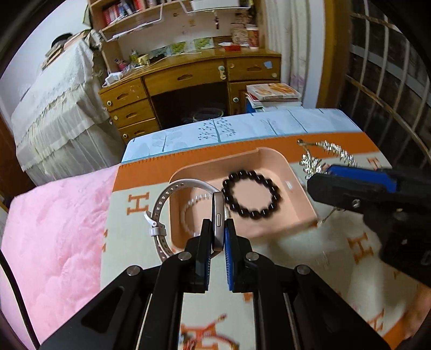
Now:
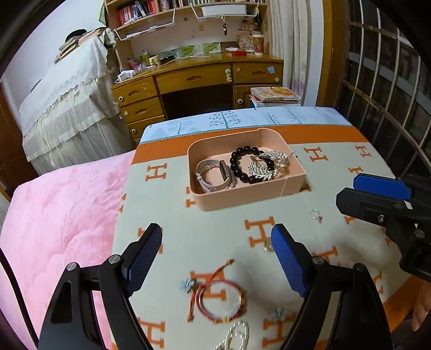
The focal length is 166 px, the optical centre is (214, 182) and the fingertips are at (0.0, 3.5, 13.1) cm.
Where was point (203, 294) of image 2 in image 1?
[194, 347]
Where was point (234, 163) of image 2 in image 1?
[227, 194]
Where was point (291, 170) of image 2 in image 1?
[297, 206]
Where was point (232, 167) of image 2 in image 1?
[226, 199]
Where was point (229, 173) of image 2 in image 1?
[221, 209]
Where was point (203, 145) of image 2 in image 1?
[189, 171]
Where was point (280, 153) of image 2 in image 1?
[284, 180]
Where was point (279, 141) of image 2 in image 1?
[282, 162]
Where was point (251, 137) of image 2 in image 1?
[247, 159]
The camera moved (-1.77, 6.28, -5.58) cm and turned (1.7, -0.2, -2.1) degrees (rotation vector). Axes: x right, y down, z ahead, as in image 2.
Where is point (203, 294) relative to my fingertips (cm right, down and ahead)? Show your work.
Same point in image 1: (194, 347)
Lens distortion: too large to triangulate
Estimated depth ≈ 18.0 cm
Right of the camera ≈ -1.4 cm
Down from the camera ≈ 14.6 cm
From the fingertips = (right, down, depth) - fingertips = (-1.4, 14.6, 18.0) - (0.0, 3.5, 13.1) = (-1.4, 11.1, 4.9) cm
Would the fingertips close on that exact spot? no
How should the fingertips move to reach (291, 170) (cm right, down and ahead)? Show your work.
Same point in image 1: (297, 206)
Lens distortion: too large to triangulate
Estimated depth ≈ 26.6 cm
Right of the camera ≈ 13.3 cm
Down from the camera ≈ -2.2 cm
From the fingertips = (right, down, depth) - fingertips = (13.3, -2.2, 26.6) - (0.0, 3.5, 13.1) = (13.3, -5.7, 13.5) cm
Would the fingertips close on that exact spot? no
